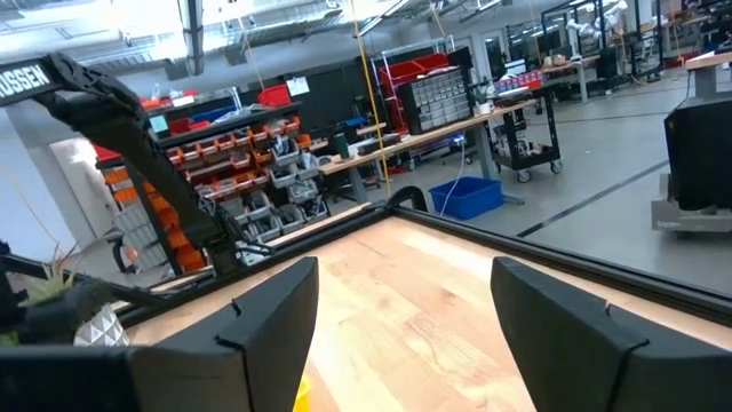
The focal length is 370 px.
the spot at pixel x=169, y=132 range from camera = 7.4 ft
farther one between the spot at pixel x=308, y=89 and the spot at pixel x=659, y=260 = the spot at pixel x=308, y=89
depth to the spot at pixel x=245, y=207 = 7.5 ft
